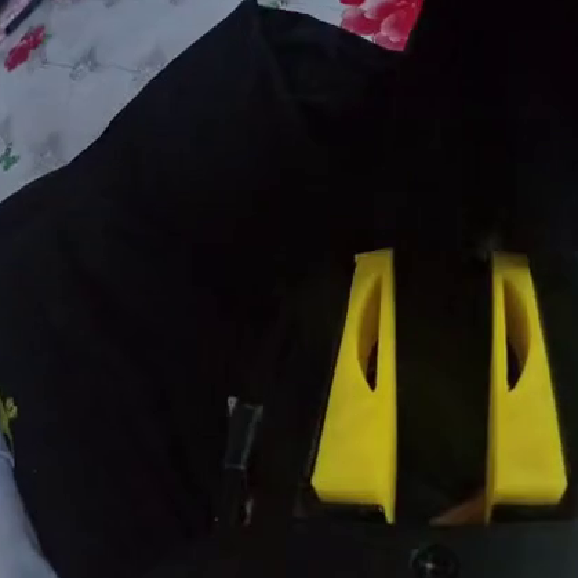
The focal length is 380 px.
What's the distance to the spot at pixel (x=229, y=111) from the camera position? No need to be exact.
Depth: 26 cm.
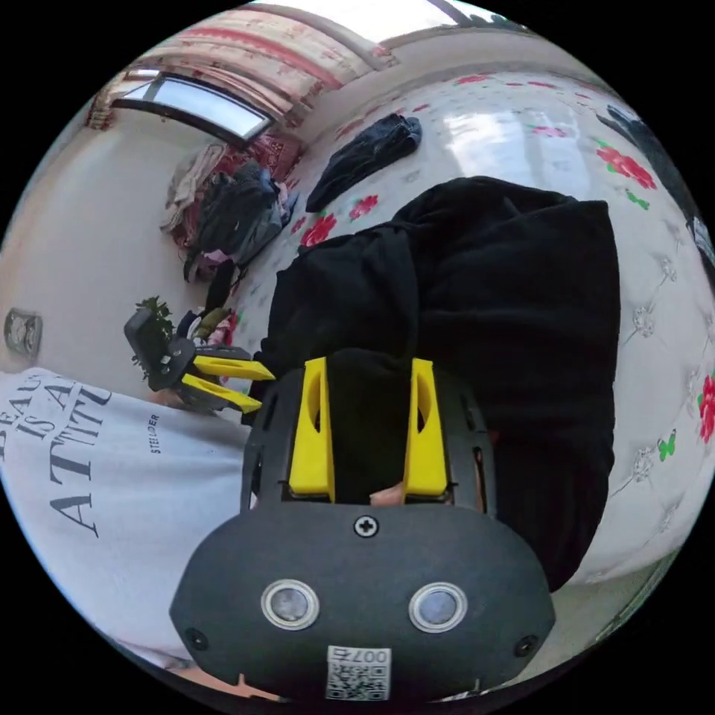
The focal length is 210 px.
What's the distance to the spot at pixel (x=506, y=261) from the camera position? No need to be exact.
Depth: 14 cm.
